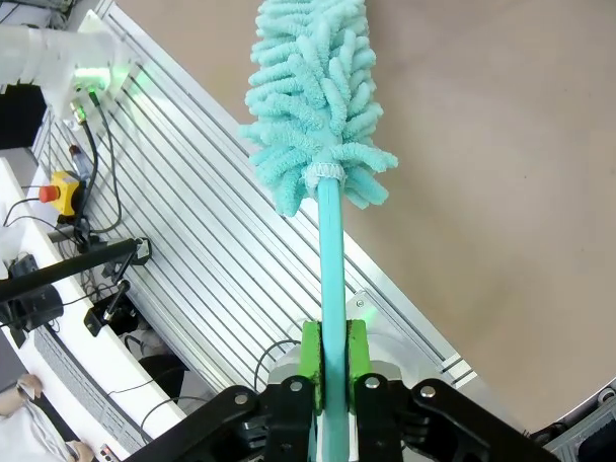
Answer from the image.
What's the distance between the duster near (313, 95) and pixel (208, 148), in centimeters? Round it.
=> Around 49 centimeters.
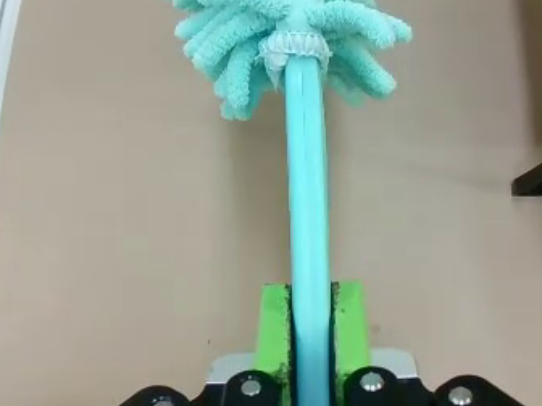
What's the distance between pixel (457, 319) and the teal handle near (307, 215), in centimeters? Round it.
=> Around 27 centimeters.
